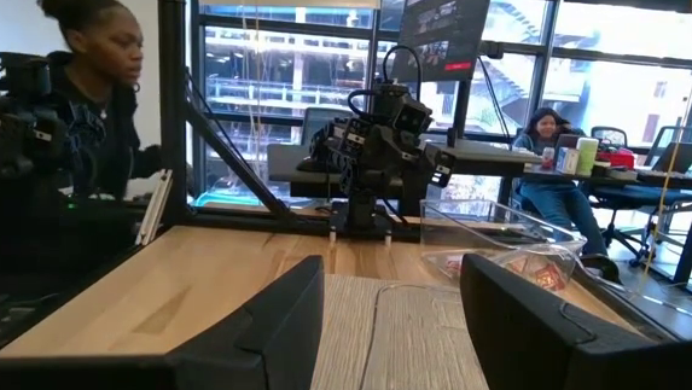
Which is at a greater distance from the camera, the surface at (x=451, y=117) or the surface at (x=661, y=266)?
the surface at (x=661, y=266)
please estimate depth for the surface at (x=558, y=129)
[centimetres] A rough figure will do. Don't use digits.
two hundred fifty-seven centimetres
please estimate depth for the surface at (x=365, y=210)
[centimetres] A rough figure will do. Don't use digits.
seventy-six centimetres
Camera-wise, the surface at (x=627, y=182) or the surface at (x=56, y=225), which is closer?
the surface at (x=56, y=225)
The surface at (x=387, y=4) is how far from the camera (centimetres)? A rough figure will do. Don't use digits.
three hundred thirty-four centimetres
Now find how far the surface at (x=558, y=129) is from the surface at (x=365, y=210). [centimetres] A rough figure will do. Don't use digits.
two hundred thirty-two centimetres
